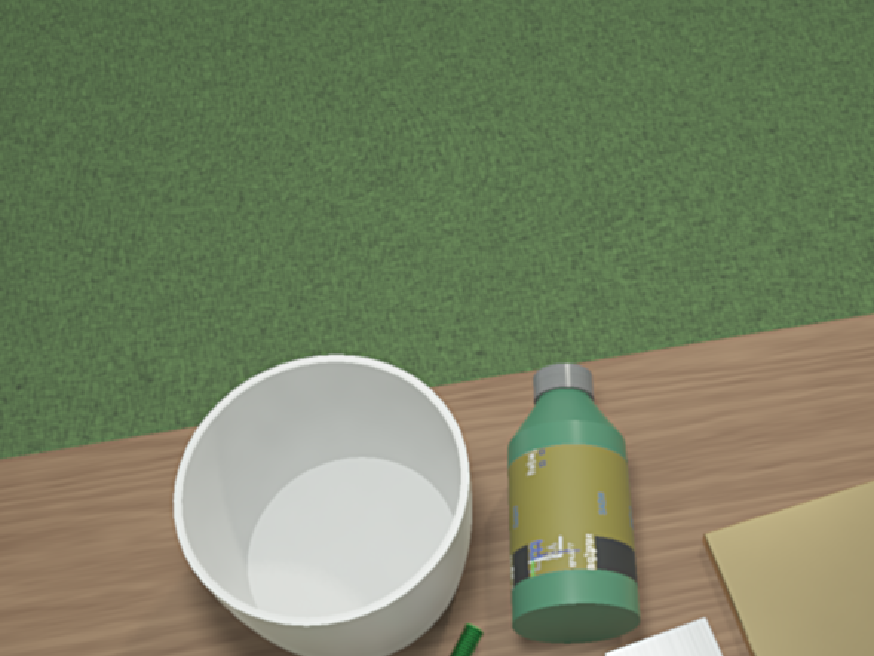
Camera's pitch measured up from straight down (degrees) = 33 deg
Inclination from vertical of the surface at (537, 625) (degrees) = 0 deg
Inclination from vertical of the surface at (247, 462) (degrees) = 7 deg
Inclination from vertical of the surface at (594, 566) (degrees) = 72 deg
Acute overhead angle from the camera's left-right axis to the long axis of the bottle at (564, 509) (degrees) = 90 deg
